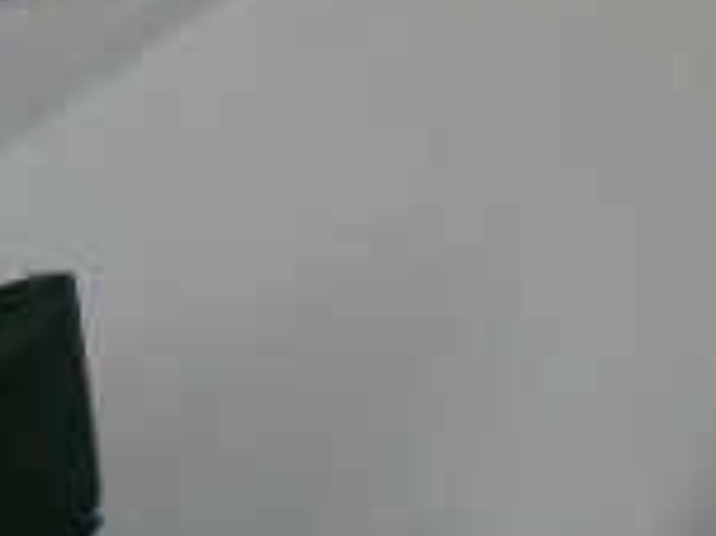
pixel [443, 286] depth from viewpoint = 17.4 centimetres
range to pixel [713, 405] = 16.0 centimetres
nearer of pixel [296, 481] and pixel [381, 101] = pixel [296, 481]
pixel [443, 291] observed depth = 17.3 centimetres
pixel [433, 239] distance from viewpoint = 18.0 centimetres
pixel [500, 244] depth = 18.1 centimetres
